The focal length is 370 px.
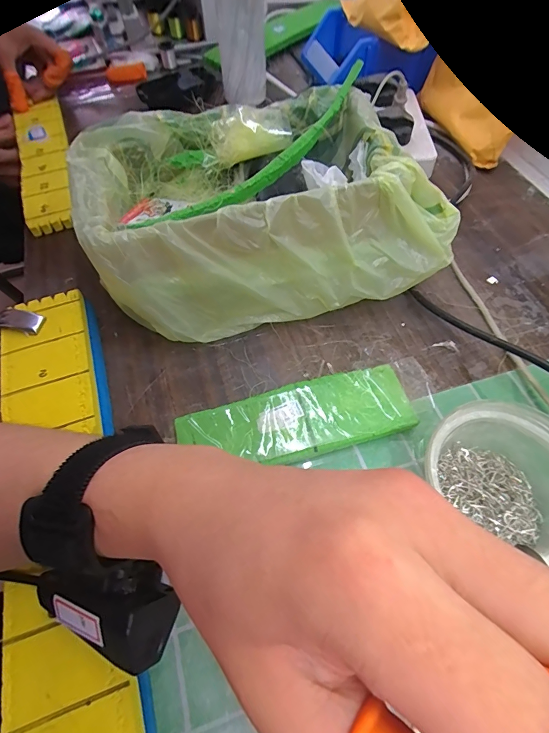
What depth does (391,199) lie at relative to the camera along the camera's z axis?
0.921 feet

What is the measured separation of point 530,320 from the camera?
34.3 cm

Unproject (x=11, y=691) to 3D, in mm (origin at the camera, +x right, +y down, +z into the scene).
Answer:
(-138, 171, 193)

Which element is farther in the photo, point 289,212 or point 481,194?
point 481,194

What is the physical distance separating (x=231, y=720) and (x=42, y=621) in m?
0.119

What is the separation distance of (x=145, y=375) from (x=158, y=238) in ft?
0.380

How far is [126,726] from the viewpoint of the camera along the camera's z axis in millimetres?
184

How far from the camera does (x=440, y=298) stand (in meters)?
0.356

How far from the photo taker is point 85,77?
0.547 meters

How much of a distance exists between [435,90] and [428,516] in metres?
0.604

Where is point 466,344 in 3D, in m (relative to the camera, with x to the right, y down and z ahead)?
(0.172, -0.019, 0.329)

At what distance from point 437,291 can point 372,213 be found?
11.6 cm

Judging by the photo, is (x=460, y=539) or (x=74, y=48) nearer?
(x=460, y=539)

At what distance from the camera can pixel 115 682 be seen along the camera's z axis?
0.193 metres

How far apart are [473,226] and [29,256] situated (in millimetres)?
477

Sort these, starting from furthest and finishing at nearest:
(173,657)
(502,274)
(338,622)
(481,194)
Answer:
(481,194)
(502,274)
(173,657)
(338,622)

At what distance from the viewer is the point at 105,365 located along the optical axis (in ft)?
1.046

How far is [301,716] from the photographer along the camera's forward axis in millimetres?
87

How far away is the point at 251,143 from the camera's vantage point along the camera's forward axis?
30.5 cm

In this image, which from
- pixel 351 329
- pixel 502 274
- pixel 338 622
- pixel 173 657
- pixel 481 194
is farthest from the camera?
pixel 481 194

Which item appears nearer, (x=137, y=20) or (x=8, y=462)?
(x=8, y=462)

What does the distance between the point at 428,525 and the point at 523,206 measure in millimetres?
477

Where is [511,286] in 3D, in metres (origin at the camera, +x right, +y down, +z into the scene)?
(0.233, -0.078, 0.362)
